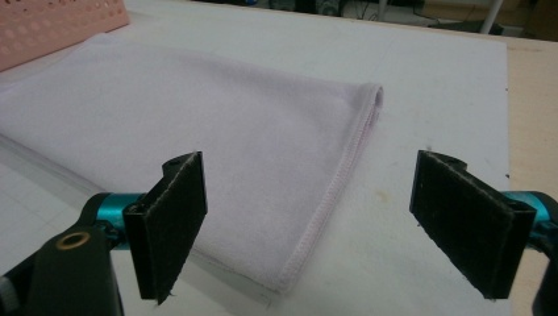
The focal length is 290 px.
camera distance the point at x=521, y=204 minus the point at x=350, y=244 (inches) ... -4
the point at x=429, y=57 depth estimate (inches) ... 13
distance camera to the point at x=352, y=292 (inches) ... 6
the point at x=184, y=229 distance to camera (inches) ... 3
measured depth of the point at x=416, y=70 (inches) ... 12
